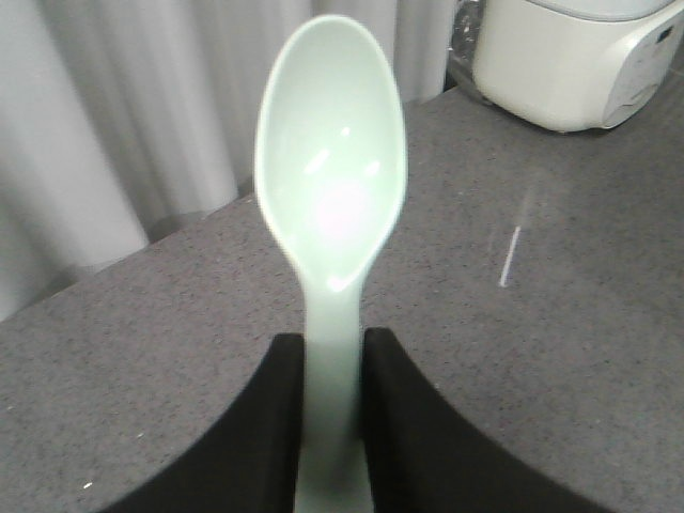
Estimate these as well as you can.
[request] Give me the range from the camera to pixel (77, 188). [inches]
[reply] about 21.3in
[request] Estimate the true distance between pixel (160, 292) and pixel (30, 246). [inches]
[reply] about 5.9in
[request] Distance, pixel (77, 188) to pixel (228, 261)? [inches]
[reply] about 6.8in
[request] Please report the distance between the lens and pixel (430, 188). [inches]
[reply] about 26.0in
